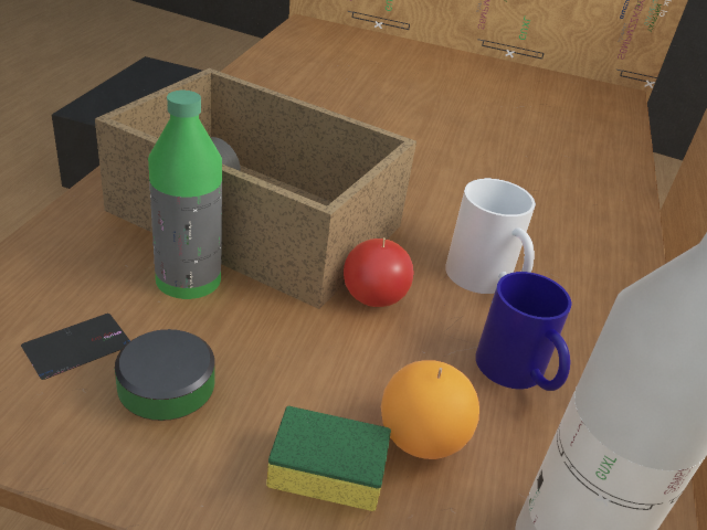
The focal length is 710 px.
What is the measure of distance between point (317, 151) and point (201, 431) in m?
0.411

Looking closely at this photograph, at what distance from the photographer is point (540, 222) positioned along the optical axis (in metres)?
0.945

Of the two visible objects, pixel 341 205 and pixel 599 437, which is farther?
pixel 341 205

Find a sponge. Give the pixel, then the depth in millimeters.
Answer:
(328, 458), 553 millimeters

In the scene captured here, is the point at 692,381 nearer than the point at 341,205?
Yes

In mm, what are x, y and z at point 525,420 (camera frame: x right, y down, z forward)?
(160, 145, 659)

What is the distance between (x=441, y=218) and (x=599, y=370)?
50.5 cm

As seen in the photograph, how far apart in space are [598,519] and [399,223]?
1.591 feet

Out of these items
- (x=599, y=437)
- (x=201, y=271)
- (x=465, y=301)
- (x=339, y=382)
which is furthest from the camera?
(x=465, y=301)

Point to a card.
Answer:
(75, 346)

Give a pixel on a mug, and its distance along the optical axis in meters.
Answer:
[489, 234], 0.758 meters

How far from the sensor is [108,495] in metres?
0.545

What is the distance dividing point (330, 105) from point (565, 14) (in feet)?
1.734

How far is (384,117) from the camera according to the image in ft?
3.762

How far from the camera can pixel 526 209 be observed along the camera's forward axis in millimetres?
790

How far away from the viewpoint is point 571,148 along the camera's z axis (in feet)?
3.736

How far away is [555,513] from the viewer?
49.7 cm

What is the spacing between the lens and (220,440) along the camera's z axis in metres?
0.599

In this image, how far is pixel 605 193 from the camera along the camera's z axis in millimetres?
1031

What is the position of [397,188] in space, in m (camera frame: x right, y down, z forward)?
(0.051, -0.090, 0.827)

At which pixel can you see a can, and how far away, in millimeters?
[165, 374], 604 millimeters
